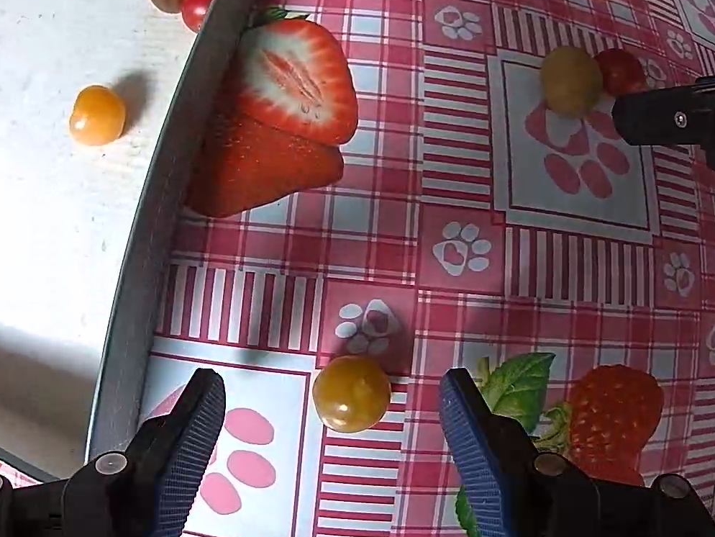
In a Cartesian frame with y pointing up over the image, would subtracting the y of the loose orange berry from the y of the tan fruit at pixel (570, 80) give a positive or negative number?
positive
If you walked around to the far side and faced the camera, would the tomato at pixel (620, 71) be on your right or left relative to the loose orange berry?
left
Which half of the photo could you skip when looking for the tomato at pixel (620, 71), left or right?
left
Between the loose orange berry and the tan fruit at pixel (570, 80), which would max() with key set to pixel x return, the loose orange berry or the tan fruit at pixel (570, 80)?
the tan fruit
